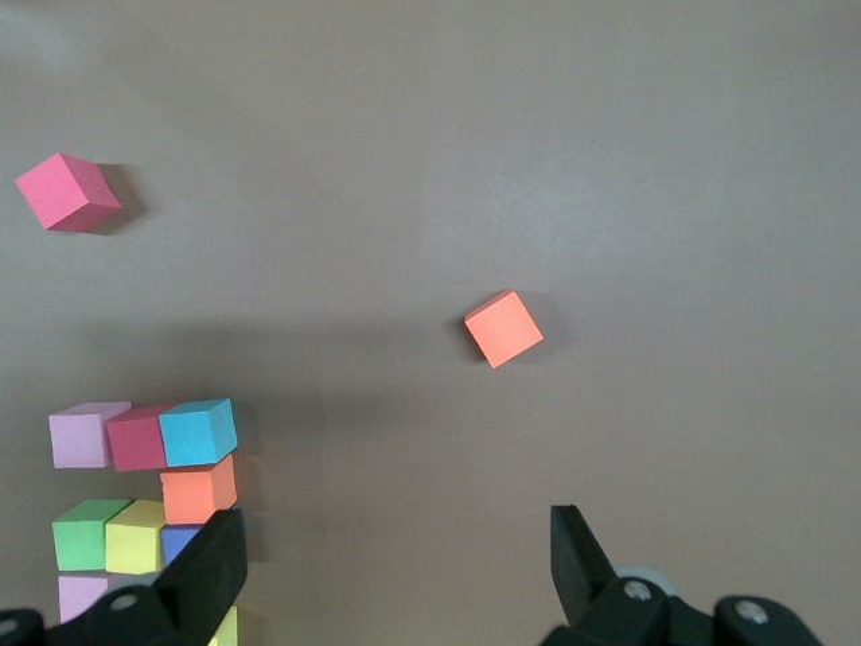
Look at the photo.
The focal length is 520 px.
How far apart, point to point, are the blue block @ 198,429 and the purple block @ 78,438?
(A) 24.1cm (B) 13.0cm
(B) 13.0cm
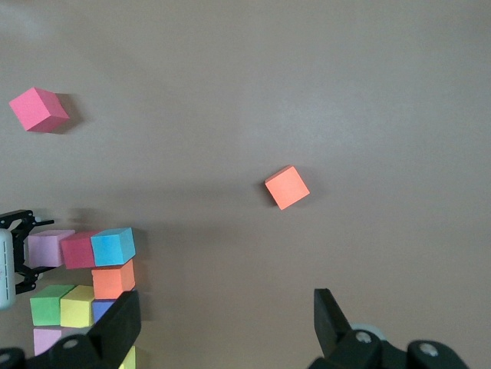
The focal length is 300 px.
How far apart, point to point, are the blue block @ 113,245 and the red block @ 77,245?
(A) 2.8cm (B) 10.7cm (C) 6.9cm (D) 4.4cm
(C) 6.9cm
